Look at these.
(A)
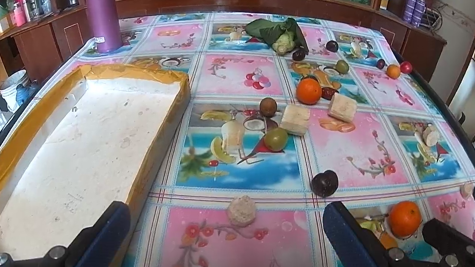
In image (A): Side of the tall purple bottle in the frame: left.
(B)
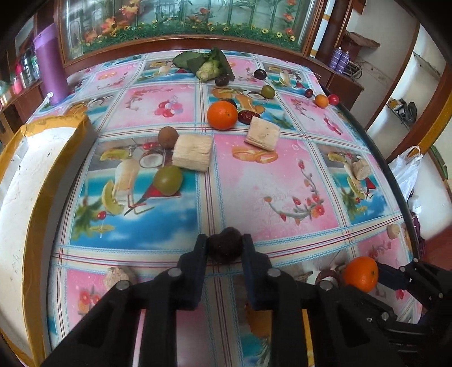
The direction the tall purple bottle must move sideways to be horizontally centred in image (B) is left.
